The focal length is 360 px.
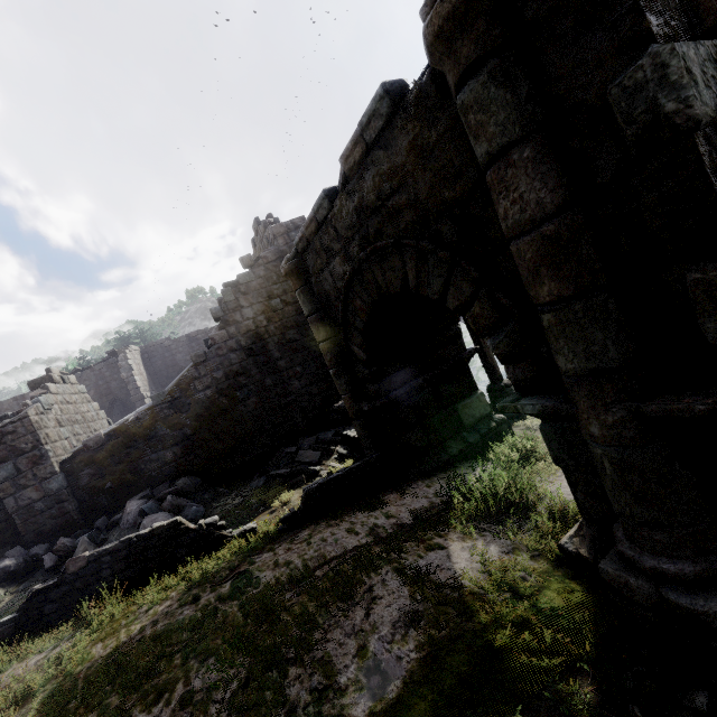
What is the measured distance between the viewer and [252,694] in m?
3.33

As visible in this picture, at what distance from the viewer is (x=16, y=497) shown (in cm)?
959

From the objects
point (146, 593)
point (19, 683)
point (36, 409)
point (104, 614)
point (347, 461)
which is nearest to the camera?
point (19, 683)

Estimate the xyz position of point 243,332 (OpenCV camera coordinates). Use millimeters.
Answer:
(-3899, -894, 12172)

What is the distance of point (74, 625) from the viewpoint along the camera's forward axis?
5297mm

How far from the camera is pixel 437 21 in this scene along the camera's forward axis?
8.97 feet

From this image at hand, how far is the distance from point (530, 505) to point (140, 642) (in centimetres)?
545

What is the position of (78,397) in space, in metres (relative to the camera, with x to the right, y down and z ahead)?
(-11.26, 1.56, 14.45)

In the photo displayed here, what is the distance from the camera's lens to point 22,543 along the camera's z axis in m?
9.78

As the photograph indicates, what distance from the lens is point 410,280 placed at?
4848 mm

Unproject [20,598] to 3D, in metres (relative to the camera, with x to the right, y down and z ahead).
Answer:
(-7.28, 5.18, 7.72)

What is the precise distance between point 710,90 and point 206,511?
1117 centimetres

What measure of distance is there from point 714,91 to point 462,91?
5.23ft

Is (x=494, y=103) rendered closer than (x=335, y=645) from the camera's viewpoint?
Yes

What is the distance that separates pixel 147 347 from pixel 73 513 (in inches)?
842

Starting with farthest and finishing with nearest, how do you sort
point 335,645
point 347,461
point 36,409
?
point 36,409, point 347,461, point 335,645

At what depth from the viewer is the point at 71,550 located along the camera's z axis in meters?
8.85

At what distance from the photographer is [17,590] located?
26.9 ft

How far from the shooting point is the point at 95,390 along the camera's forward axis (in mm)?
27359

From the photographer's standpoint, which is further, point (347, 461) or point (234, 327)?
point (234, 327)

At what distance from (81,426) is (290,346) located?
28.3 feet

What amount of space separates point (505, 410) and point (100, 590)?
6.64 metres

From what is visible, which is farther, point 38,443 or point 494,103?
point 38,443
